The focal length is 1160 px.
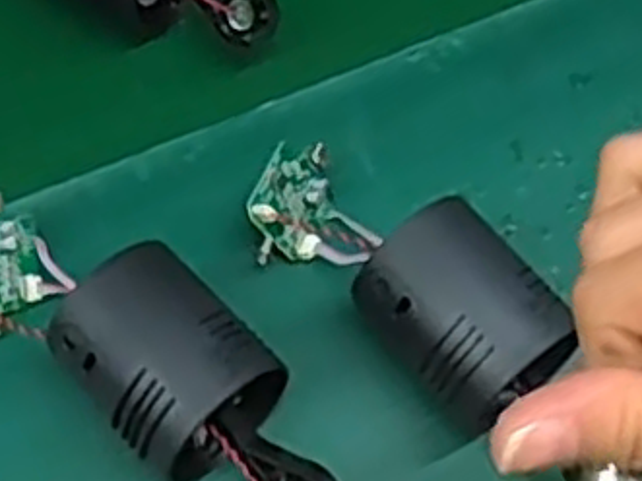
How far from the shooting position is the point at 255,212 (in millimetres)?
436

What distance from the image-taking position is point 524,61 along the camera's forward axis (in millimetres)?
502

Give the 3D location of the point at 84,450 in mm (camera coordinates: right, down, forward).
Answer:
(-84, 75, 423)

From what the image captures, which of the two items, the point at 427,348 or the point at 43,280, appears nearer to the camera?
the point at 427,348

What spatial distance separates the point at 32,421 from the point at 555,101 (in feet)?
0.812

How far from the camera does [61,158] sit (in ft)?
2.527

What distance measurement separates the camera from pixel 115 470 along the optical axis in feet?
1.377

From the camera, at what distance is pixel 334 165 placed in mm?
483

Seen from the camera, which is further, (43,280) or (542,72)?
(542,72)

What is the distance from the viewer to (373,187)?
47.9 cm

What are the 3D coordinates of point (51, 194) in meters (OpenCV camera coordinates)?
(-0.109, -0.019, 0.474)

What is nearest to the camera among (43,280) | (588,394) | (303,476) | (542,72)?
(588,394)

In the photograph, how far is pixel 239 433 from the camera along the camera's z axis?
0.394 metres

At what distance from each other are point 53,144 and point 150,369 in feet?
1.375

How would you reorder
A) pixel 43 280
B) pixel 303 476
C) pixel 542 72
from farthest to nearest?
pixel 542 72 → pixel 43 280 → pixel 303 476

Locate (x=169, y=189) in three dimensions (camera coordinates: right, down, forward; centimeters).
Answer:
(-6.2, -2.1, 47.5)

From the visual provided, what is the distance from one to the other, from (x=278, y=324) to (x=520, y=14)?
0.179m

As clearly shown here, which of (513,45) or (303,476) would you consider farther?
(513,45)

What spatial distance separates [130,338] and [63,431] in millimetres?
60

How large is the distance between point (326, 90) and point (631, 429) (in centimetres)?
30.9

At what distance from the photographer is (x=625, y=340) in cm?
21.5

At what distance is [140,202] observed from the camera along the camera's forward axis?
471 millimetres
